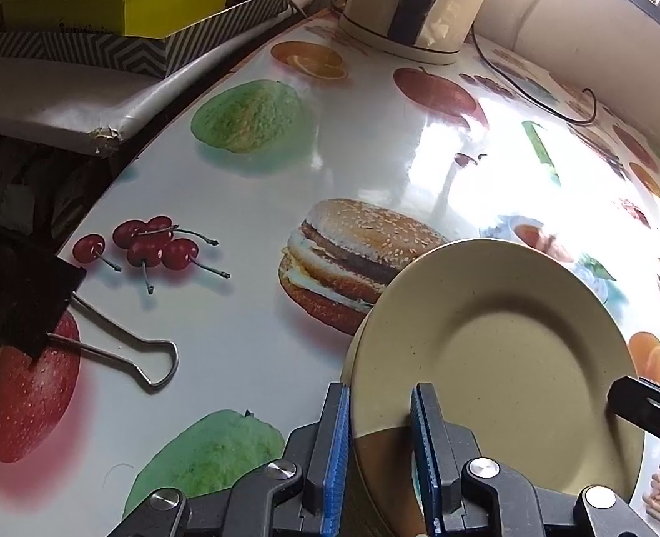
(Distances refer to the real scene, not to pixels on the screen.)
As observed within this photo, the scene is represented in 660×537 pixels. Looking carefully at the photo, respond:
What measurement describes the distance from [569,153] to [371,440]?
36.0 cm

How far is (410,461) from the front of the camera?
0.11 m

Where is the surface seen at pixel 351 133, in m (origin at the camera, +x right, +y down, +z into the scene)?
(0.013, -0.093, 0.252)

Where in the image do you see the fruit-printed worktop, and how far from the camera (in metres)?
[255,229], 0.192 metres

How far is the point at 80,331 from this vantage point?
145mm

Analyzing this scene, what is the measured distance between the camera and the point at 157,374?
143 mm

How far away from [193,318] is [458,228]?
0.514 ft

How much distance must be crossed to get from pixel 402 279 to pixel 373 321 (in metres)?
0.02

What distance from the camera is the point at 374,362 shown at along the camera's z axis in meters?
0.12

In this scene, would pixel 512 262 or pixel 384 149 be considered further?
pixel 384 149

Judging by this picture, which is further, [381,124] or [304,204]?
[381,124]

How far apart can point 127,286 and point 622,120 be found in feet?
2.41

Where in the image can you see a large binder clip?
(93, 329)

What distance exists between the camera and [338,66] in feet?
1.01

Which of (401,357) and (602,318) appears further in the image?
(602,318)

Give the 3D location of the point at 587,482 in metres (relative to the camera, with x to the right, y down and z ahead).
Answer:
(0.109, 0.091, 0.117)

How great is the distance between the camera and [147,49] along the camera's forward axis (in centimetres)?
24.1

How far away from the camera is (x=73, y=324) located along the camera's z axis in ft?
0.48

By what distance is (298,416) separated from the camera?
0.477 feet
